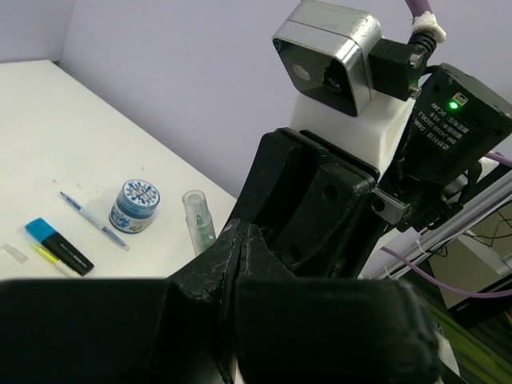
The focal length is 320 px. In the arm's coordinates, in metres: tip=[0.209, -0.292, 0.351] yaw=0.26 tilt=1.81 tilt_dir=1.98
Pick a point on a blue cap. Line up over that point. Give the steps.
Blue cap: pixel (38, 227)
Where the gripper would land: below the picture
Offset right in the picture ~ -0.154 m
Offset up in the picture ~ 0.220 m
Picture right, in the arm's axes = (cos(yaw), sin(yaw)) = (cos(0.26), sin(0.26)) = (0.966, 0.257)
Picture up, in the arm's axes = (-sin(yaw), cos(yaw)) = (-0.257, 0.966)
Move = offset right * picture right + offset up * picture up = -0.154 * (0.966, 0.257) + 0.220 * (-0.257, 0.966) = (-0.205, 0.173) m
Target = tip + move = (0.209, -0.292) + (-0.205, 0.173) = (0.004, -0.119) m
Distance to move = sqrt((-0.205)**2 + 0.173**2) = 0.268 m
Lined up already (within 0.02 m)? 0.268 >= 0.02, so no
